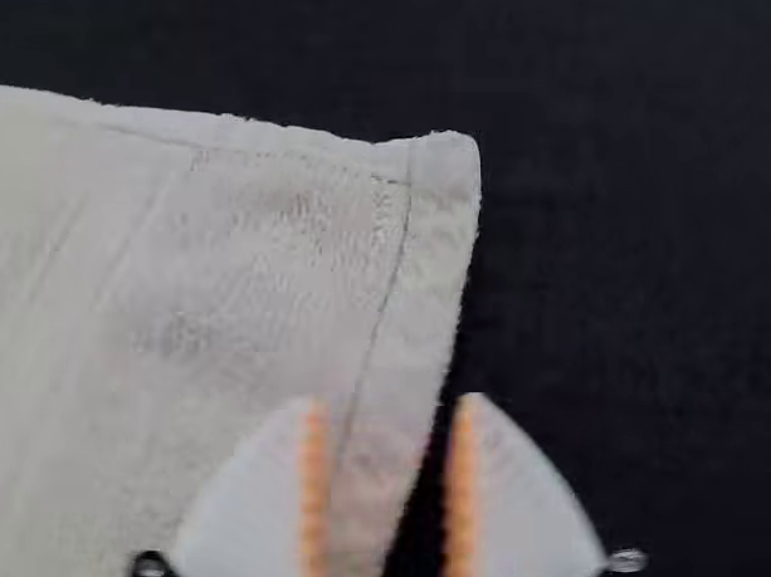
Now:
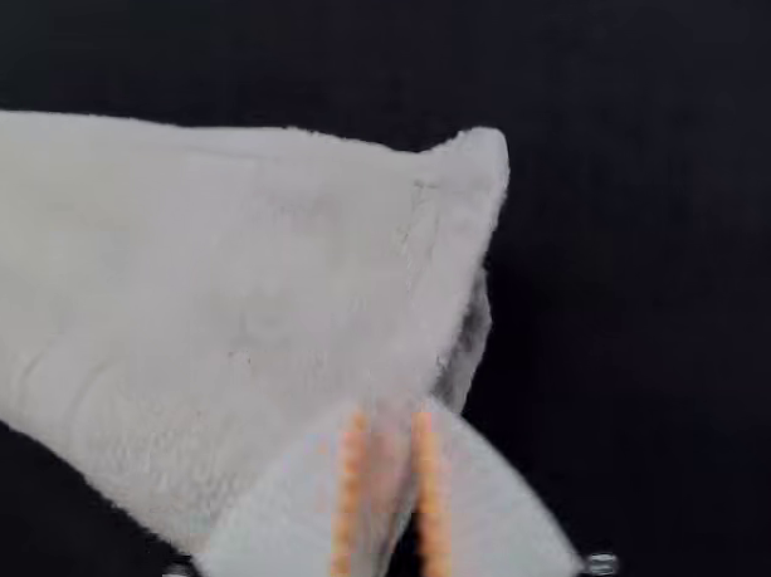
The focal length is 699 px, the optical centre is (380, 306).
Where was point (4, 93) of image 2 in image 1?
out of view
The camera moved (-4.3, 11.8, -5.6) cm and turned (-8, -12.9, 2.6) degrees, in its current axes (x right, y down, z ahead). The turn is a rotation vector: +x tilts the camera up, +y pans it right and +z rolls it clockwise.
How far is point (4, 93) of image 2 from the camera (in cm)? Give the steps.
Match in image 1: out of view, so can't triangulate
Depth by eye ≈ 26.6 cm
